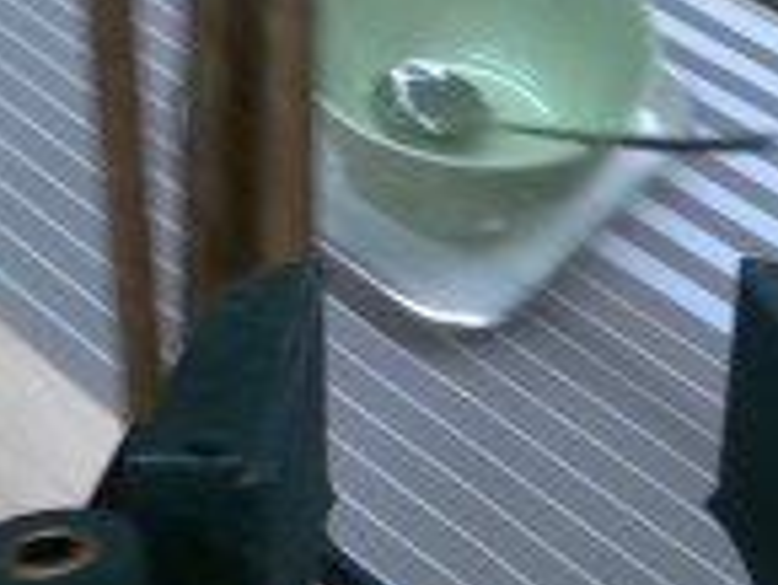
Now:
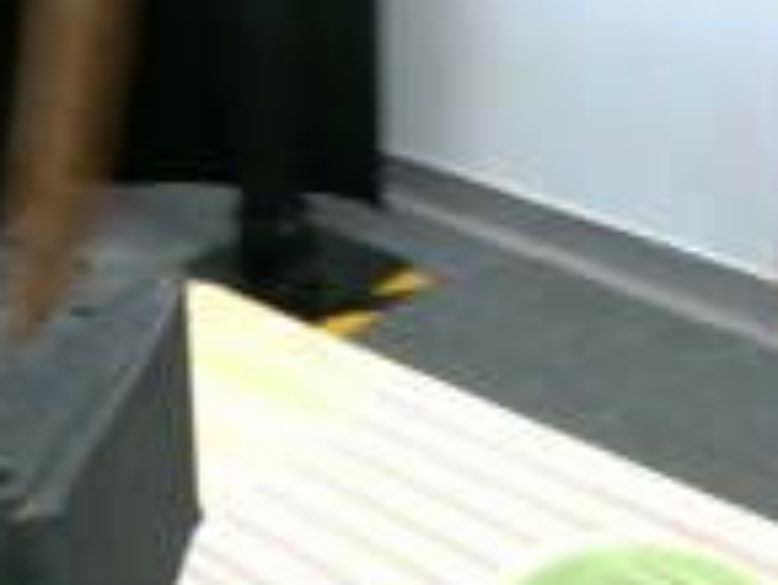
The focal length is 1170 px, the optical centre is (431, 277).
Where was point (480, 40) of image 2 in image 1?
out of view
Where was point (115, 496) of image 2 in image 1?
on the gripper
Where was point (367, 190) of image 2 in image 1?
out of view
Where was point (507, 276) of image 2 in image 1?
out of view
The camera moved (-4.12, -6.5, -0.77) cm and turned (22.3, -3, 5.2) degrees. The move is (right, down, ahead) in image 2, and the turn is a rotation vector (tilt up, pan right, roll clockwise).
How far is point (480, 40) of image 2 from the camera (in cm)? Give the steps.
Match in image 1: out of view, so can't triangulate
Depth by eye ≈ 186.0 cm
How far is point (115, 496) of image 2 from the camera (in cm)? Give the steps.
Match in image 1: it moves with the camera, so can't triangulate
Depth by eye ≈ 7.8 cm
